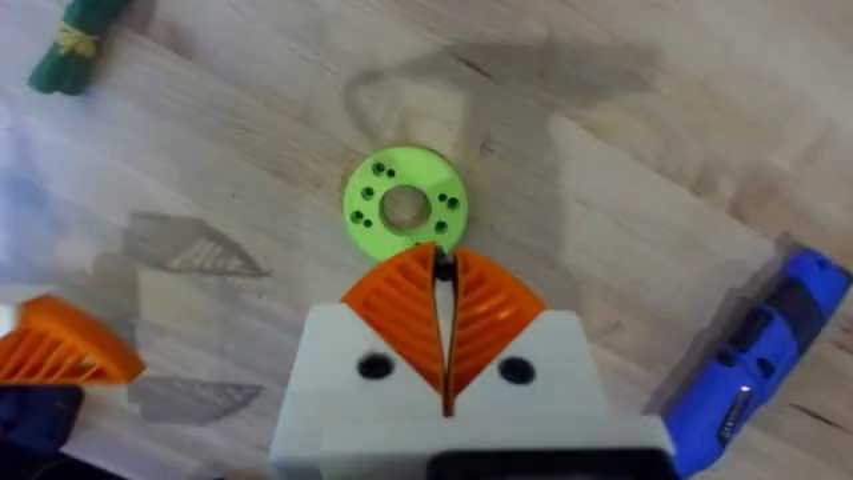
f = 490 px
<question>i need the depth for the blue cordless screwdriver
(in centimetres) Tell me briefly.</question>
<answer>The blue cordless screwdriver has a depth from the camera of 35.4 cm.</answer>
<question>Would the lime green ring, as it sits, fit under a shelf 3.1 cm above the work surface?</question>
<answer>yep</answer>
